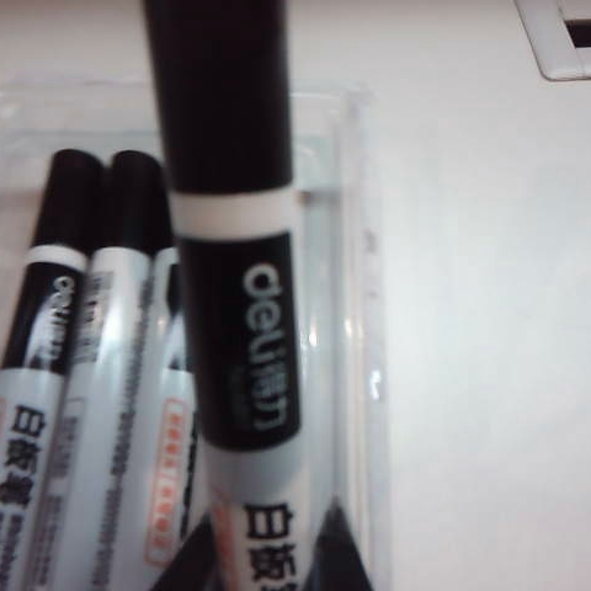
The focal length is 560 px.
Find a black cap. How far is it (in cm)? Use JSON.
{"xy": [217, 49], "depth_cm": 5.4}
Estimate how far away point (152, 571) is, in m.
0.112
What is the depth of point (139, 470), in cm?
12.1
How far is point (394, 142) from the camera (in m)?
0.181
